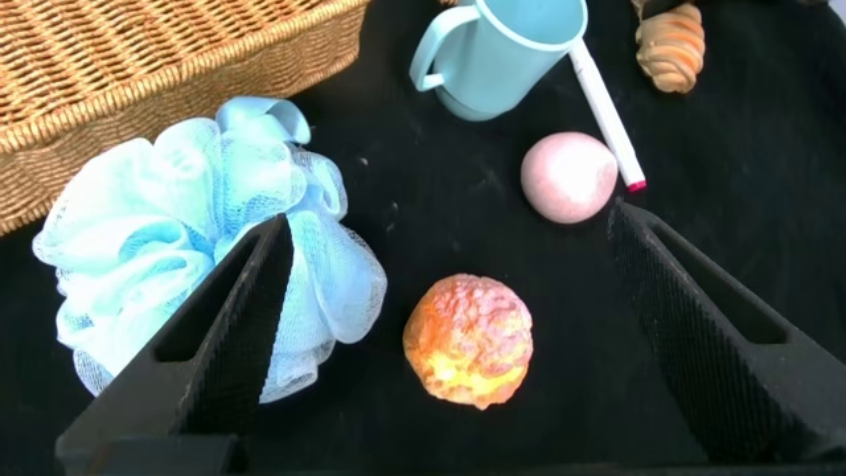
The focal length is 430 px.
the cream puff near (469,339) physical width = 7.4 cm
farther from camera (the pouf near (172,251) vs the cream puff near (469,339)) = The cream puff
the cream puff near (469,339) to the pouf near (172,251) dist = 14.6 cm
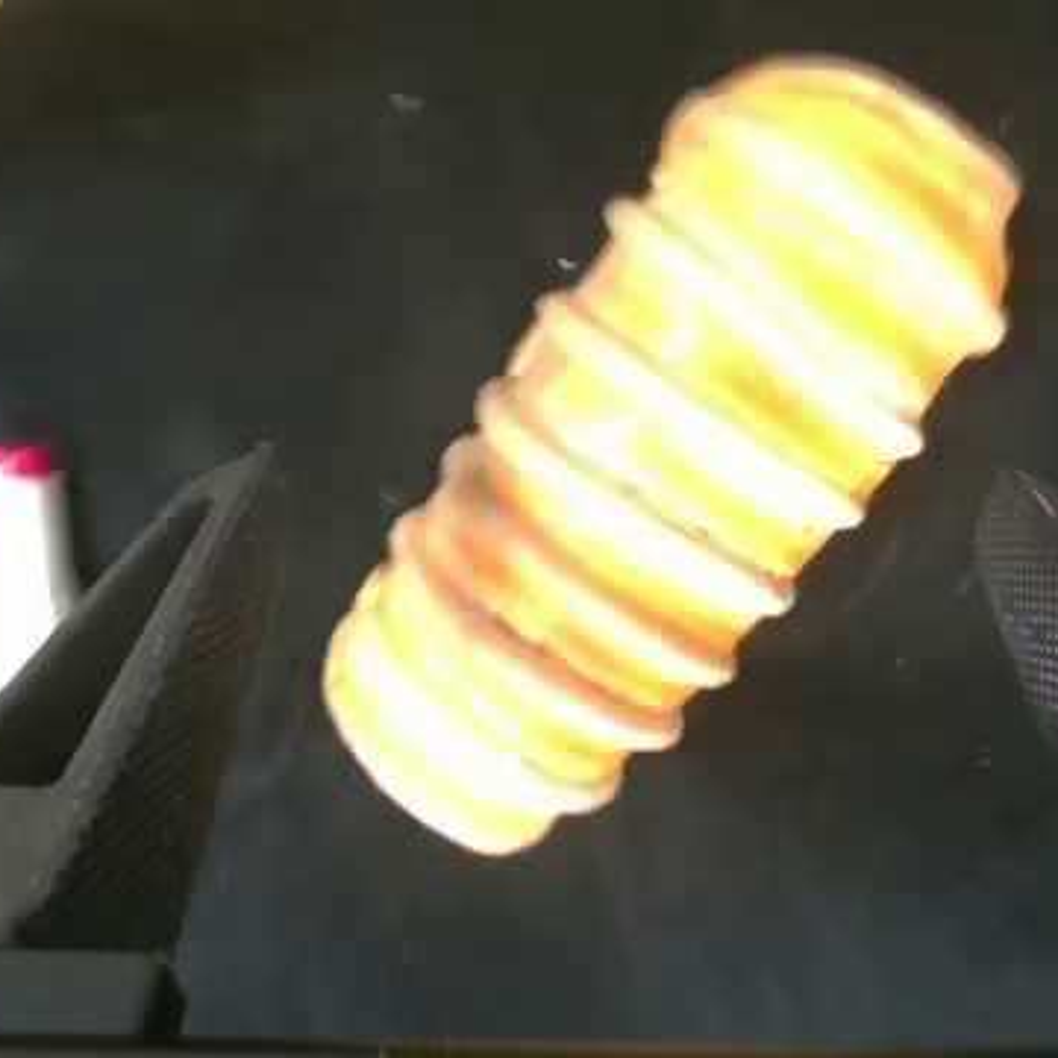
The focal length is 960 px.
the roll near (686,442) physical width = 5.7 cm
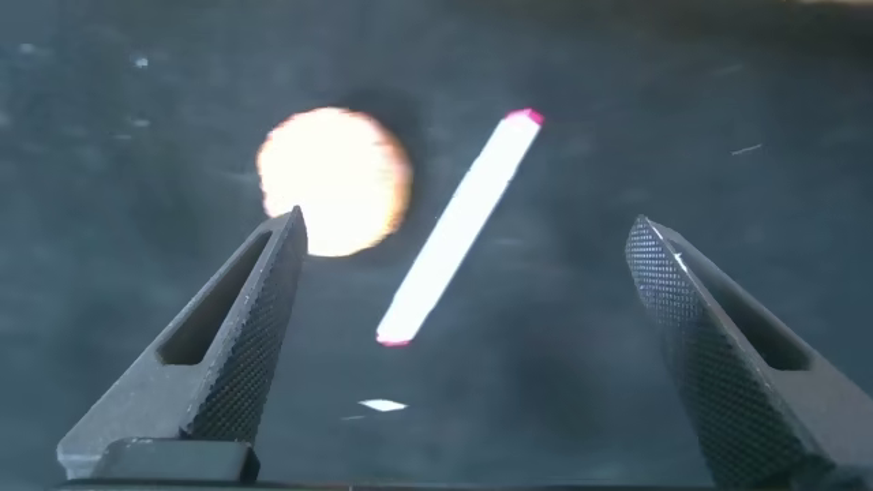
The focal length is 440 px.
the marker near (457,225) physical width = 2.4 cm
